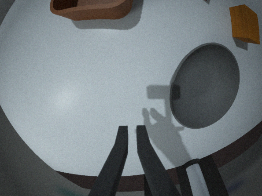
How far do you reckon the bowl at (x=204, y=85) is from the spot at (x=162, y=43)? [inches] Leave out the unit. 5.2
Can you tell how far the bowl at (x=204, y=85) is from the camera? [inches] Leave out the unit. 7.7
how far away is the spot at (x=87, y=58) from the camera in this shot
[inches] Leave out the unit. 7.2
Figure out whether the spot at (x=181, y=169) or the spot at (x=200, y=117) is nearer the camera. spot at (x=200, y=117)
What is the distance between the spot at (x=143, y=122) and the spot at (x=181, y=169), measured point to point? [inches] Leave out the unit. 70.2
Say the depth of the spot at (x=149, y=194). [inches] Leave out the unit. 46.0
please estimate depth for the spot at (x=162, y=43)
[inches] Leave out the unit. 6.6
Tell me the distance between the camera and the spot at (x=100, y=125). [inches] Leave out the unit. 10.1
